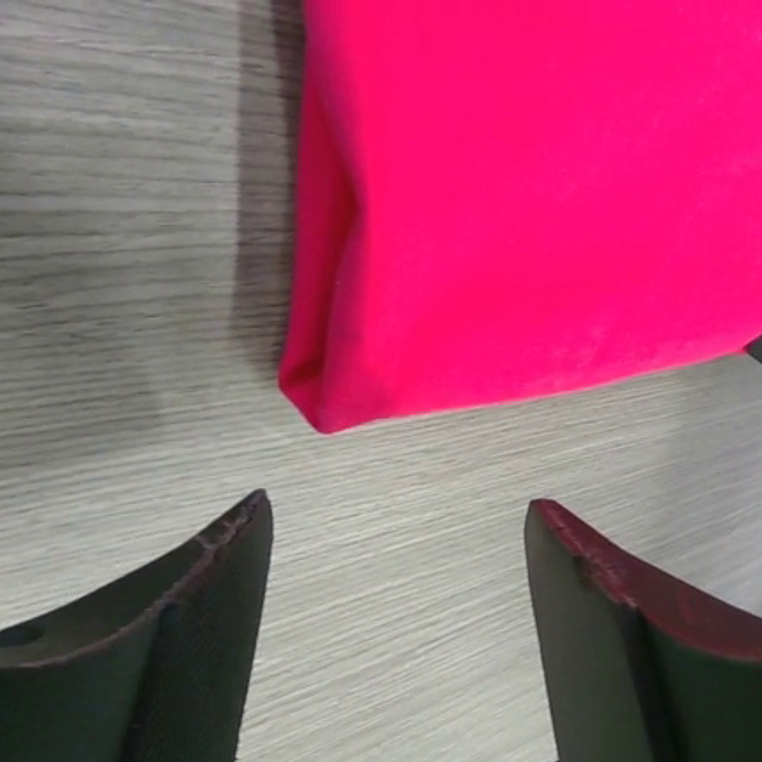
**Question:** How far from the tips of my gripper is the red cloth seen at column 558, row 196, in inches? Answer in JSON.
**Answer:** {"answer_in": 3.8}

